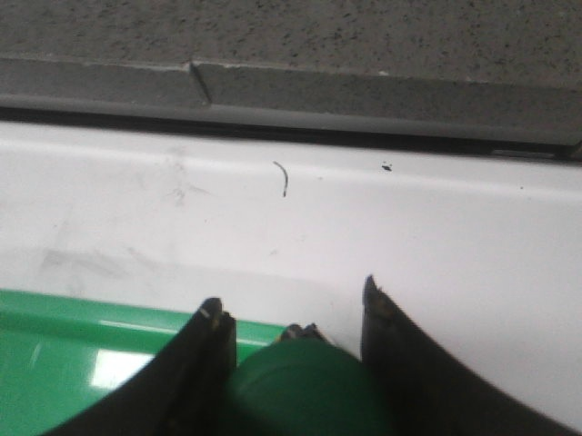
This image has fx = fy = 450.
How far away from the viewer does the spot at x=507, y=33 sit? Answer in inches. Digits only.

8.7

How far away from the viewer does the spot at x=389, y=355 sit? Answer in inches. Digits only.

3.5

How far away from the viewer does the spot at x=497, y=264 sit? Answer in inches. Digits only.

10.9

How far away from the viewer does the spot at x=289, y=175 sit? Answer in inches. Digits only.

12.1

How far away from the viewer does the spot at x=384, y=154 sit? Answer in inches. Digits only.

12.1

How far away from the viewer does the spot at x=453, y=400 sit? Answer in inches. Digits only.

2.7

